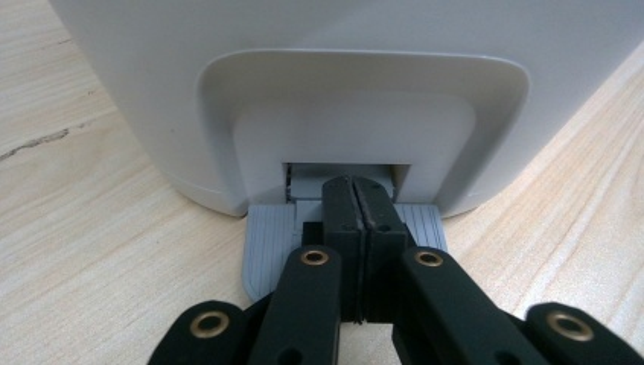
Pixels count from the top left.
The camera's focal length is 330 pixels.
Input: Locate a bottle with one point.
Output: There isn't a bottle in this view.
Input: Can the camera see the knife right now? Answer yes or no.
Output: no
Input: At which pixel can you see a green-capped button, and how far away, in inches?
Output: The camera can't see the green-capped button from here.
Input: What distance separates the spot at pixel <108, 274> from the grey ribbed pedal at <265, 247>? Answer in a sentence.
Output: I'd say 2.5in.
